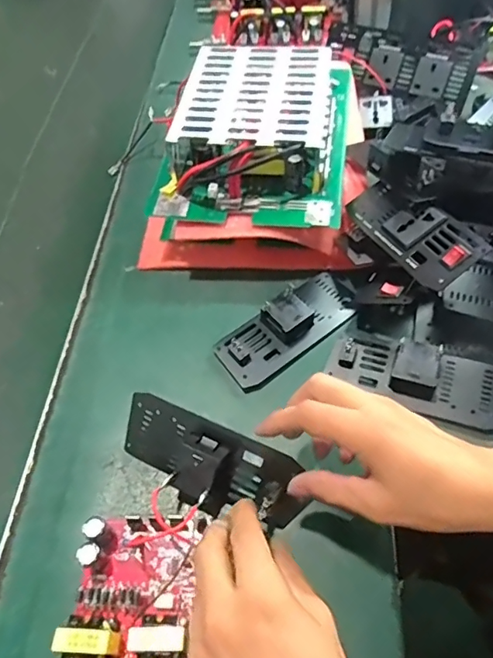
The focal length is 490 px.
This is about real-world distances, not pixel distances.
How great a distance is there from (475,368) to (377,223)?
15.2cm

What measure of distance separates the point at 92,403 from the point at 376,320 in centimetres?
26.1

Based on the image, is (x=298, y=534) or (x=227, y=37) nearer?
(x=298, y=534)

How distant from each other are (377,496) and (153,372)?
223 mm

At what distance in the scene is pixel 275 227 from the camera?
1.474 feet

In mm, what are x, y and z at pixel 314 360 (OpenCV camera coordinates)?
(59, 27, 429)

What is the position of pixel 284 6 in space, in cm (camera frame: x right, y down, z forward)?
(5.5, -46.4, 70.7)

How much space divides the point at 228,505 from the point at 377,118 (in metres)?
0.46

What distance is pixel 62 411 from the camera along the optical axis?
418 mm

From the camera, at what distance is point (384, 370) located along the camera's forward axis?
41.5 cm

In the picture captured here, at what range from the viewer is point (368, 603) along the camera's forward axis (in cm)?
33.3

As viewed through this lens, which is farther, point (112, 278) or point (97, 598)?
point (112, 278)

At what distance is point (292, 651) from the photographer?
9.28 inches

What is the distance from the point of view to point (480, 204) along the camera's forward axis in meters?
0.42

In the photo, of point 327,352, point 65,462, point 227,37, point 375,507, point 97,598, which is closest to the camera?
point 375,507

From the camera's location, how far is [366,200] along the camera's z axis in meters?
0.47

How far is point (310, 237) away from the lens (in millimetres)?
461

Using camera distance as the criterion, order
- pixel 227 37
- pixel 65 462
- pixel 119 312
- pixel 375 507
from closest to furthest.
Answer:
pixel 375 507
pixel 65 462
pixel 119 312
pixel 227 37

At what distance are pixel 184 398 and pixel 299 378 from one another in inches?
3.92

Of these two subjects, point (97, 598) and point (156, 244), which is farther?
point (156, 244)

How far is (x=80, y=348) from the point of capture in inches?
18.02

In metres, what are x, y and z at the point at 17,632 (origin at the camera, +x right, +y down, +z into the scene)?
(-0.156, 0.207, 0.335)
